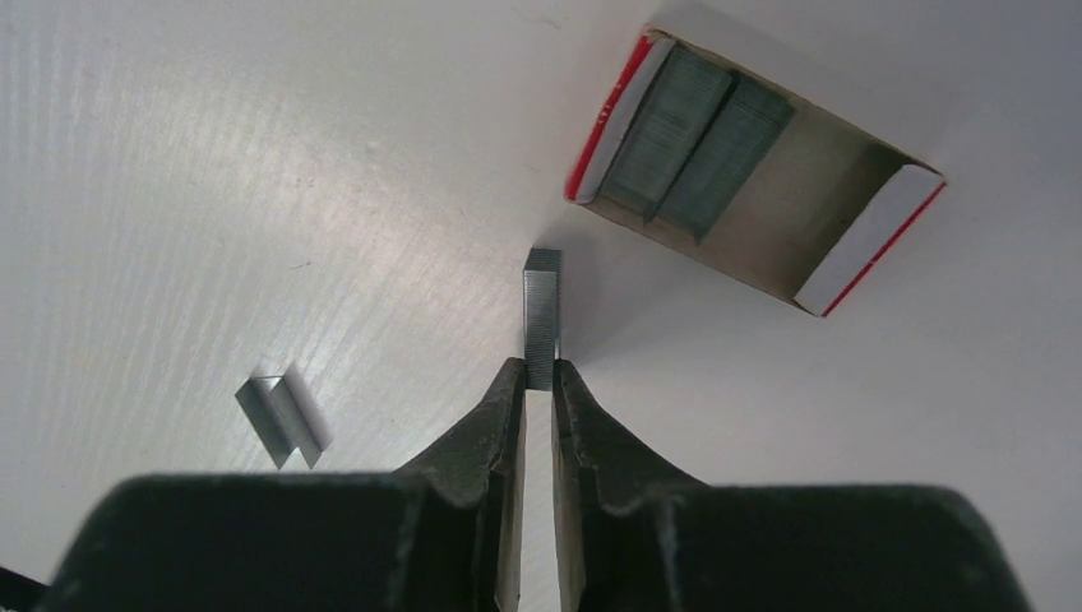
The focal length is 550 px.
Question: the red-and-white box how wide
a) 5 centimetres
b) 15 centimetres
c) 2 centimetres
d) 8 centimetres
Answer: a) 5 centimetres

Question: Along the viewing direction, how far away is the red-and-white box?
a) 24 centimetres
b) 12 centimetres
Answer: b) 12 centimetres

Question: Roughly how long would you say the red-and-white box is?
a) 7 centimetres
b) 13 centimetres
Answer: a) 7 centimetres

